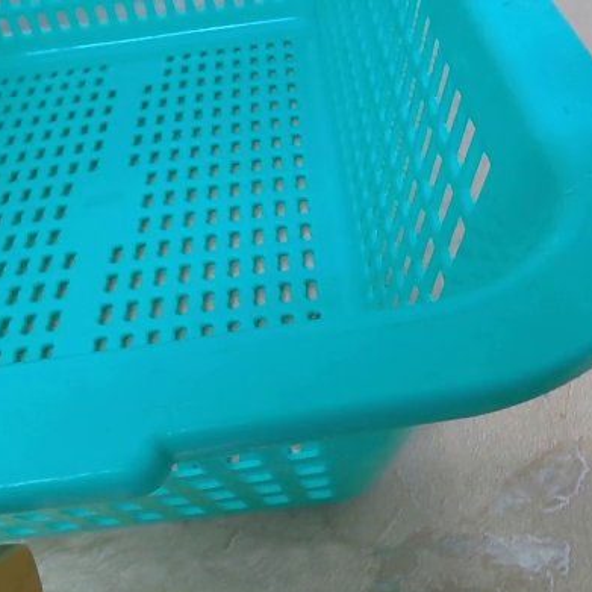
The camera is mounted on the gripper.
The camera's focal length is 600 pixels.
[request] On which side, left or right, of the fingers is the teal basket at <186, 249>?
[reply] left
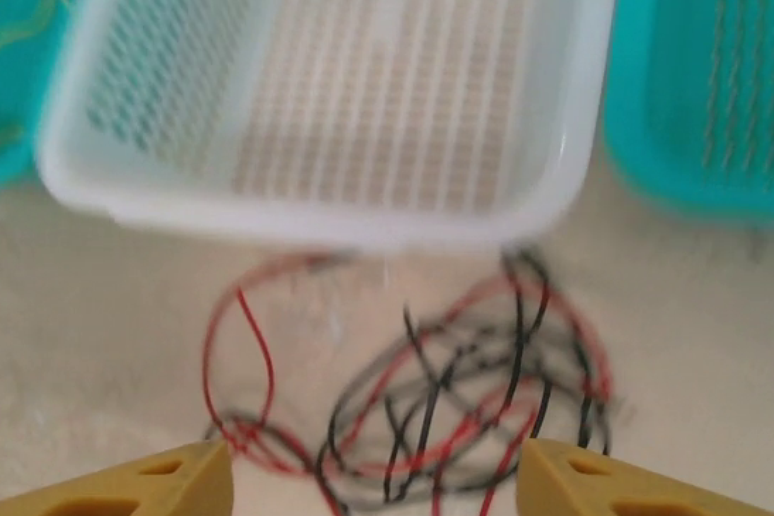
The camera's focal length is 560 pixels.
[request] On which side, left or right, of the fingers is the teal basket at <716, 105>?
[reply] right
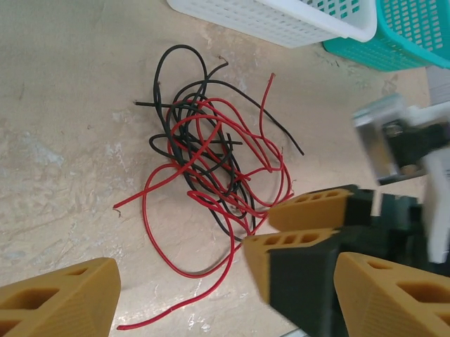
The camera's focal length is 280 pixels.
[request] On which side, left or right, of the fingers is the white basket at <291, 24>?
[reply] right
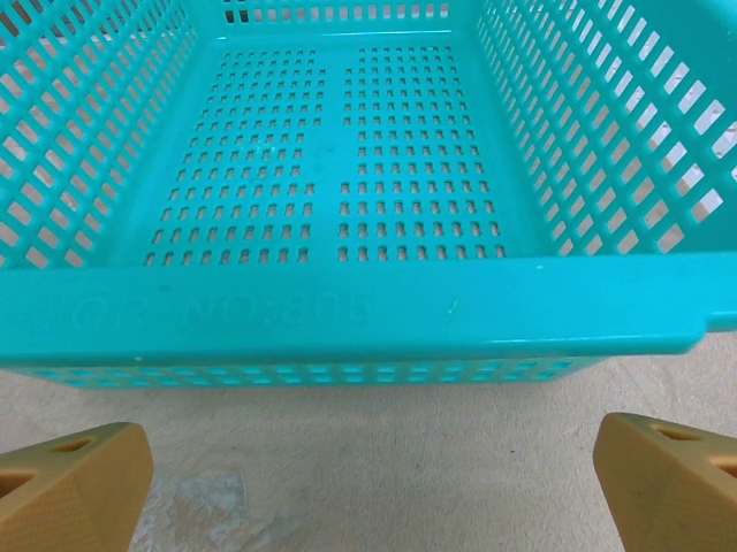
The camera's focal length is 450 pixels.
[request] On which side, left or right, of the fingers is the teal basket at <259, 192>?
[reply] left
